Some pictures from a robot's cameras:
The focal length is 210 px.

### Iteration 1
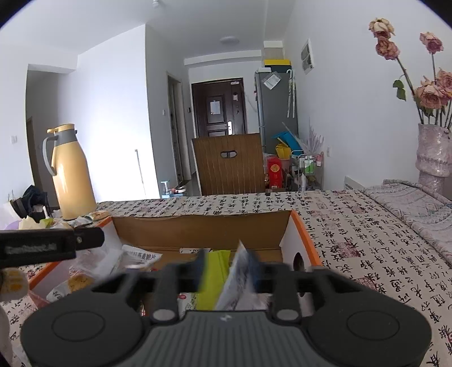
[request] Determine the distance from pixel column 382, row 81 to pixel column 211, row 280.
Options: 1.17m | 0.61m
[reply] 1.17m
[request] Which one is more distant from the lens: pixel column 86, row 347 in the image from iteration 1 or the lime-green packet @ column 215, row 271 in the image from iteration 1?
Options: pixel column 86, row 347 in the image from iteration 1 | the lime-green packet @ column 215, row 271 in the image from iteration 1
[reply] the lime-green packet @ column 215, row 271 in the image from iteration 1
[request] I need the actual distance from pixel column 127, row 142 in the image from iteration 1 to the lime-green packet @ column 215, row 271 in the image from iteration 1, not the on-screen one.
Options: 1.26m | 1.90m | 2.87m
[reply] 2.87m

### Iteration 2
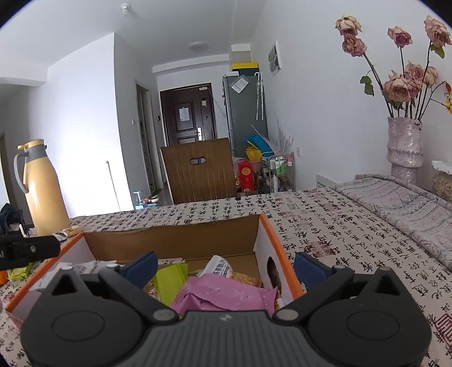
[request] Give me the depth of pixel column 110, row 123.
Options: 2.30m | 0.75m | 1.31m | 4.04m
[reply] 2.30m
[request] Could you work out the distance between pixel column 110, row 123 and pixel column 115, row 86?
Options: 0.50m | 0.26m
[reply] 0.50m
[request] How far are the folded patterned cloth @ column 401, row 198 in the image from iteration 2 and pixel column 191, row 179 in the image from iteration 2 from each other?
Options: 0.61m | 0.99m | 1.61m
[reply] 0.99m
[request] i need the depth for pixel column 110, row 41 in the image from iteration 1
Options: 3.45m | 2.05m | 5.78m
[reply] 2.05m
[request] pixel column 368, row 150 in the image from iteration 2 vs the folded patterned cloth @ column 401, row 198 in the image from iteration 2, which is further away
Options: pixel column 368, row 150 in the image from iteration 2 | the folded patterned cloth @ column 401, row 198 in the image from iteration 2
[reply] pixel column 368, row 150 in the image from iteration 2
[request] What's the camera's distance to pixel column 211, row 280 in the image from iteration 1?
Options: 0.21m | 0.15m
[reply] 0.21m
